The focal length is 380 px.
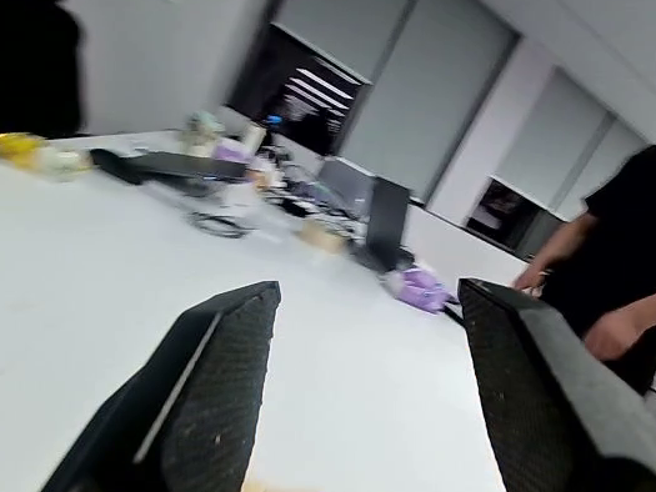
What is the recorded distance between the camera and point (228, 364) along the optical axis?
0.07 meters

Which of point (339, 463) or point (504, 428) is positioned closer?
point (504, 428)

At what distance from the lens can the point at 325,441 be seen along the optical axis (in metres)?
0.29

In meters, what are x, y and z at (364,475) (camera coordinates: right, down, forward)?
(0.027, 0.170, 0.272)

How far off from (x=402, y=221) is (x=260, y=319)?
91.2cm

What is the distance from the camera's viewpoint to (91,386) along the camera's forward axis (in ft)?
0.82

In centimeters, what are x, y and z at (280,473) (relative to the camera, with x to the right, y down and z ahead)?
(-3.1, 14.8, 24.3)

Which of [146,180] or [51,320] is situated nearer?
[51,320]

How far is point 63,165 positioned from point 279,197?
72.7 cm

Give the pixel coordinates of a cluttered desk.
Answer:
(256,180)

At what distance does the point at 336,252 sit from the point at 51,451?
776mm

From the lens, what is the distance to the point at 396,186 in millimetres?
1027

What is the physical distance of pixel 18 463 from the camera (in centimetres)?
18.6

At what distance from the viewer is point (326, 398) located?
13.51 inches

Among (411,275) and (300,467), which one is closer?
(300,467)

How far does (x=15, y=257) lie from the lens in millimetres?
344

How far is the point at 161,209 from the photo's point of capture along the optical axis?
2.159 ft

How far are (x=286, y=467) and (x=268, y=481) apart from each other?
18 mm
